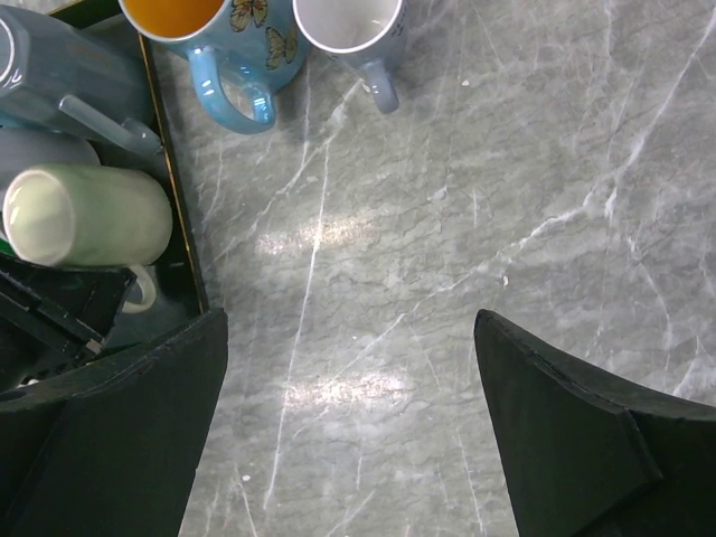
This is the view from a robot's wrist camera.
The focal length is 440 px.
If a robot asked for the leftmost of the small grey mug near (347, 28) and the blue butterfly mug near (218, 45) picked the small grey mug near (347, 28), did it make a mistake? Yes.
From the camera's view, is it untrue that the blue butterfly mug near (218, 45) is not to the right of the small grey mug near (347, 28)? No.
